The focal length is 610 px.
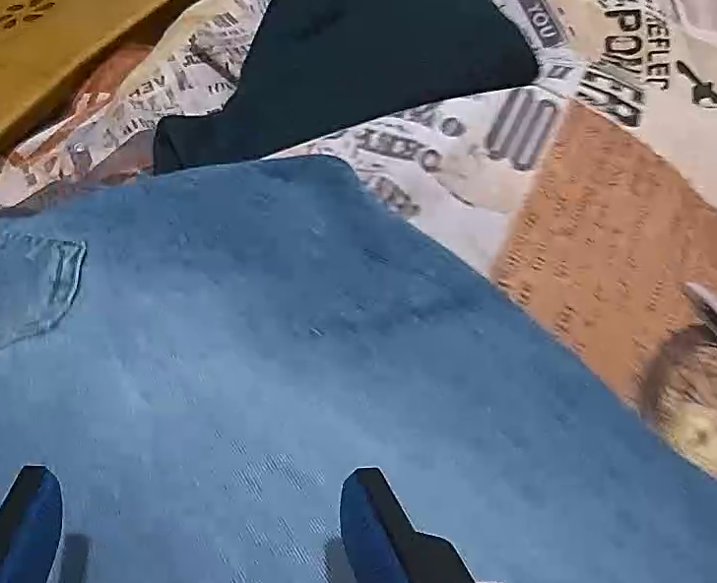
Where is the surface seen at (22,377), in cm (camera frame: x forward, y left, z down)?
(16.7, 10.4, 2.7)

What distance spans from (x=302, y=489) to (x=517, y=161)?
0.697ft

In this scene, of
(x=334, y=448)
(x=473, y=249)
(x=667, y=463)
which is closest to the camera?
(x=334, y=448)

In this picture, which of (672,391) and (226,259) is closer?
(226,259)

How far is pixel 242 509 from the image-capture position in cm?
14.8

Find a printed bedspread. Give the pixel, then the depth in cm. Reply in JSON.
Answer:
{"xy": [707, 232], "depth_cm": 31.3}

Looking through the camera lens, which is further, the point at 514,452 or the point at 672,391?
the point at 672,391

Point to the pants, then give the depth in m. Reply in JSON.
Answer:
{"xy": [215, 429], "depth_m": 0.164}

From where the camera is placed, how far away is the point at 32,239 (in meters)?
0.23

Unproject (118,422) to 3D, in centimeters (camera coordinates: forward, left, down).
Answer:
(16.0, 6.7, 3.7)

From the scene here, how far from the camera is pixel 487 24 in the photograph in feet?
1.14

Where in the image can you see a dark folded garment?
(353,45)

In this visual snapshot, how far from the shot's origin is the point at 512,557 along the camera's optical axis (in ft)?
0.52

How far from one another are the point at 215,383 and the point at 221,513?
0.146ft

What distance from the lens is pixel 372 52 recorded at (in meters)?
0.43

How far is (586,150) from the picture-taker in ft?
1.02

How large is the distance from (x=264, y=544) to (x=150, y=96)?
41.2 centimetres

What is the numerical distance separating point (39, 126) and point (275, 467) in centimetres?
50.3

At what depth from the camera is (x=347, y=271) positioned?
224 mm

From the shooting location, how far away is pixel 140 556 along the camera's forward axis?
13.1cm
